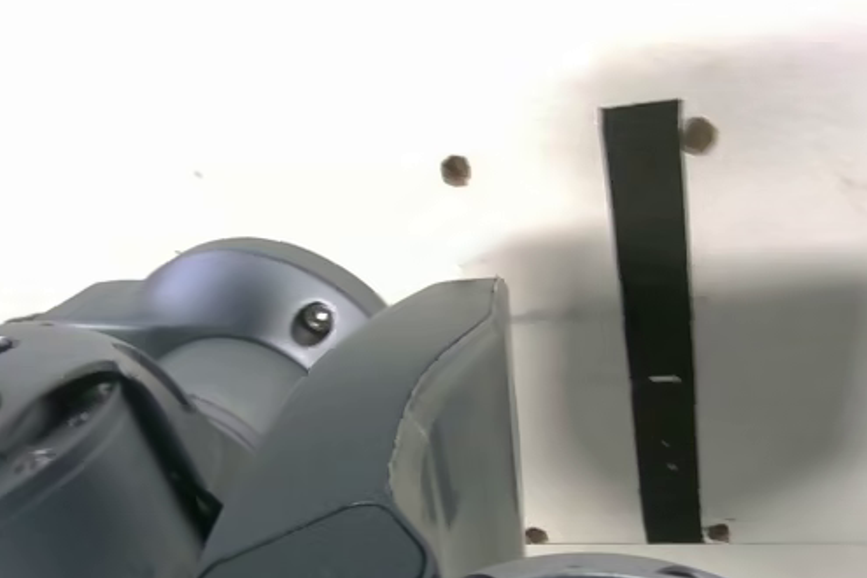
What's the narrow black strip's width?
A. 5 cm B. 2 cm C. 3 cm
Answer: B.
